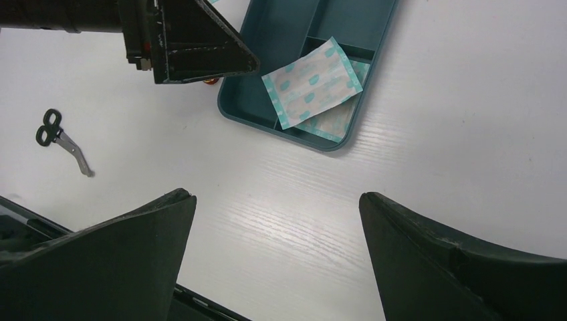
The vector from point (96, 87) to the scissors at (60, 140) has a length of ten centimetres.
The scissors at (60, 140) appears at a camera distance of forty-five centimetres.
From where the picture was taken, point (252, 182) is about thirty-four centimetres away.
The distance between the lens and point (356, 58) is thirty centimetres.
Of the two, point (96, 87) and point (236, 208), the farther is point (96, 87).
Measured point to point, point (557, 101) and point (252, 182) are thirty centimetres apart.
